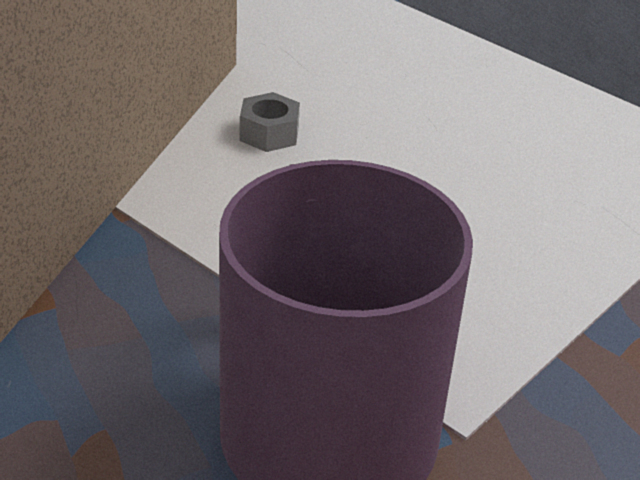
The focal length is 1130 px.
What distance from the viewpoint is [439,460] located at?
463 millimetres

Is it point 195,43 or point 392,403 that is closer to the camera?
point 392,403

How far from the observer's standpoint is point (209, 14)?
2.100 feet

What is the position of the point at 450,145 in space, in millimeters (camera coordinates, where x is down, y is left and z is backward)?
(-54, -74, -644)

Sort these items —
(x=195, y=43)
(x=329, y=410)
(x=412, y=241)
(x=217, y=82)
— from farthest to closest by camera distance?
1. (x=217, y=82)
2. (x=195, y=43)
3. (x=412, y=241)
4. (x=329, y=410)

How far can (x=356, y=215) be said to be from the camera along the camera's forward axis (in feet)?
1.485

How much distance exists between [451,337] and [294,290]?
0.294ft

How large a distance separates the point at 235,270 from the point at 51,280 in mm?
179

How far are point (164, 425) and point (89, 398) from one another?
0.118 ft

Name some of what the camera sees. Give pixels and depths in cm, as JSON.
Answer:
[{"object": "mug", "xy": [333, 362], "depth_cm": 38.2}]

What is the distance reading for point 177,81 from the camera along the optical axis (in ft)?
2.034

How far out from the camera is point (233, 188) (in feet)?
1.971

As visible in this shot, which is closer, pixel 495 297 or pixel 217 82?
pixel 495 297

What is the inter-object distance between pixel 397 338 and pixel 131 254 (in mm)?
214

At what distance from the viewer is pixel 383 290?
471mm

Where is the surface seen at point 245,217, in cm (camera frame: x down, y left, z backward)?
(-0.8, 2.8, -42.6)

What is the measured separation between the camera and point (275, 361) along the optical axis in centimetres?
39.1

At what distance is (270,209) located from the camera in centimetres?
43.8
